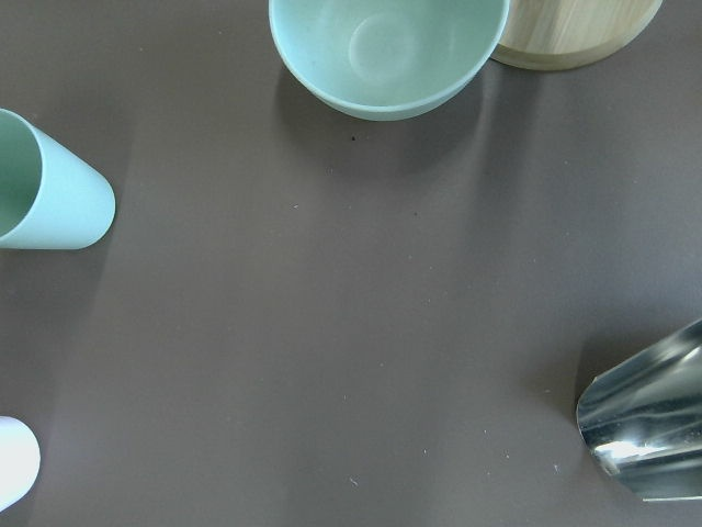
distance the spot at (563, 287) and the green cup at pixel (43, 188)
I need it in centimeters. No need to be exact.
30 cm
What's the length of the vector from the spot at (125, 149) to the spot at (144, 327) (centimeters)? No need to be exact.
13 cm
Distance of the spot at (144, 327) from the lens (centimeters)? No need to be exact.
34 cm
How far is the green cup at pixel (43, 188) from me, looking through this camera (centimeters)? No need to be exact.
27 cm
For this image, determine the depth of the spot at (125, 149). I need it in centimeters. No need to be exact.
36 cm
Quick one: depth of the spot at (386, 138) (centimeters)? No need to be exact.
33 cm
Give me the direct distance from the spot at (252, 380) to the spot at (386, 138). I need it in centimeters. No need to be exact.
18 cm
